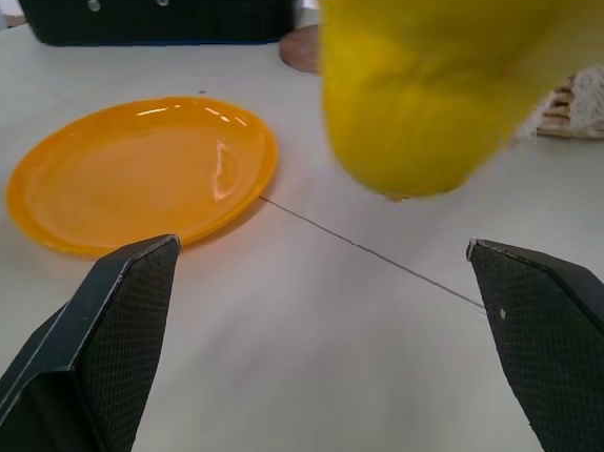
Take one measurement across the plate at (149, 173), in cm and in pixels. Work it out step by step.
Actual size ~ 20.5 cm
Edges: (6, 193), (276, 157)
Size in pixels = sqrt((276 - 6)**2 + (193 - 157)**2) = 272 px
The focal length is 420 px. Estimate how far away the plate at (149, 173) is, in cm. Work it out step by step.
Distance from the camera = focal length * actual size / size in pixels = 420 * 20.5 / 272 = 31.7 cm
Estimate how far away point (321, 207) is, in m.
0.30
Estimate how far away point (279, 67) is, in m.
0.49
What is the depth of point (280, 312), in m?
0.23
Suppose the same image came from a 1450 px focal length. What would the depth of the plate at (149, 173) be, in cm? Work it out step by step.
Distance from the camera = focal length * actual size / size in pixels = 1450 * 20.5 / 272 = 109.3 cm
